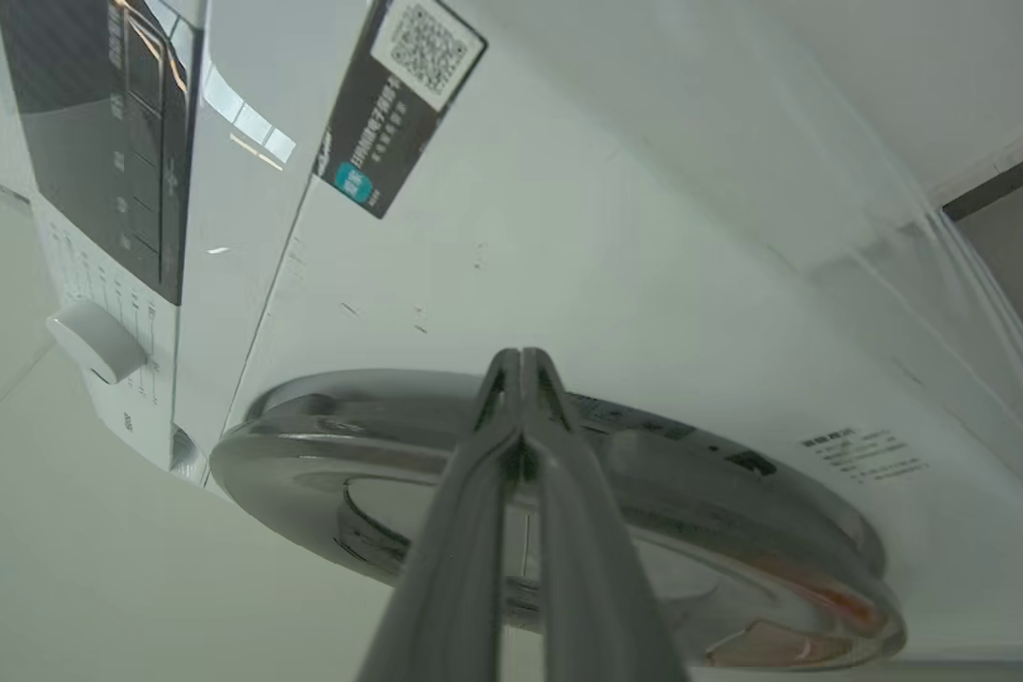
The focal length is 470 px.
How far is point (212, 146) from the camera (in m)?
0.155
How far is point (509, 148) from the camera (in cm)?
13.0
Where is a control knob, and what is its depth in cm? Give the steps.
Pixel: (97, 342)
Edges: (68, 306), (126, 376)
Size in the image = √((126 - 68)² + (376 - 306)²) = 91 px
Actual size ≈ 5.1 cm
Depth = focal length × actual size / size in the image = 470 × 5.1 / 91 = 26.3 cm
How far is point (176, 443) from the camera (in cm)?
37.8
